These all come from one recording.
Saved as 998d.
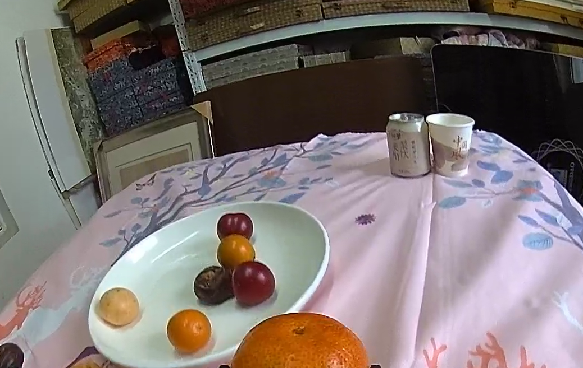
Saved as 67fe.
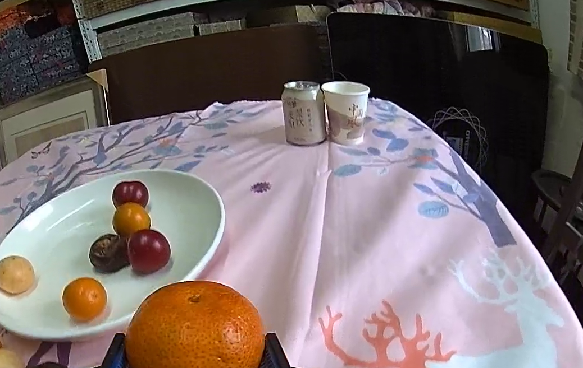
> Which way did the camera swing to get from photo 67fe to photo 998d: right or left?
left
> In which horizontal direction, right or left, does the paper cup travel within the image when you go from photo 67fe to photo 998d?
right
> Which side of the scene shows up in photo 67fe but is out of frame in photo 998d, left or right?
right
